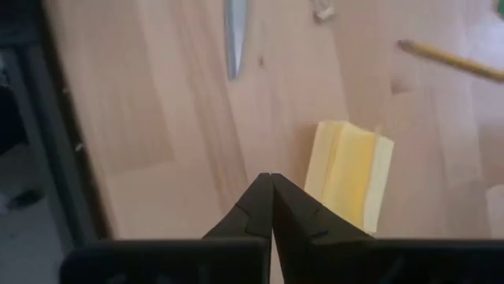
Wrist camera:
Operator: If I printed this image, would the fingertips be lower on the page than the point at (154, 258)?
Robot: No.
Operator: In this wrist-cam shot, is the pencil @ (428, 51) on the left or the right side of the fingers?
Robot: Right.
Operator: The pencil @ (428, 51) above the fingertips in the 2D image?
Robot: Yes.
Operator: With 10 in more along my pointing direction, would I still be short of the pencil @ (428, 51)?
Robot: No.
